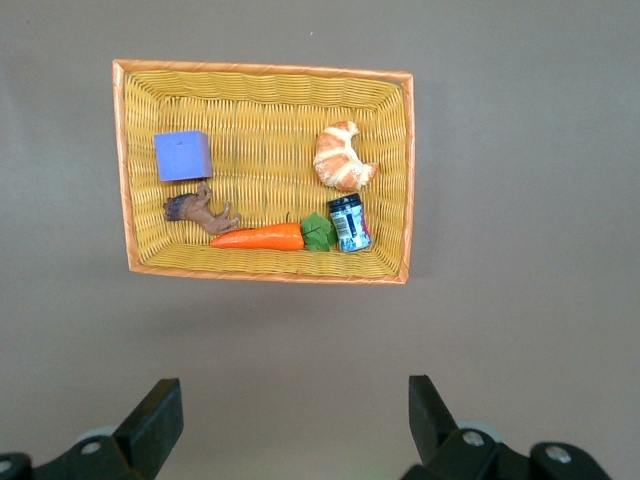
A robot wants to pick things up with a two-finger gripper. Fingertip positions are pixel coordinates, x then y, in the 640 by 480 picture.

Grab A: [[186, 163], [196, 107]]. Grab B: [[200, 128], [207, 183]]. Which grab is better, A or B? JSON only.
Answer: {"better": "B", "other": "finger_hits_object"}

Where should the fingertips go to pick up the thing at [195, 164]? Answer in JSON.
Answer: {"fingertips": [[183, 126], [188, 187]]}

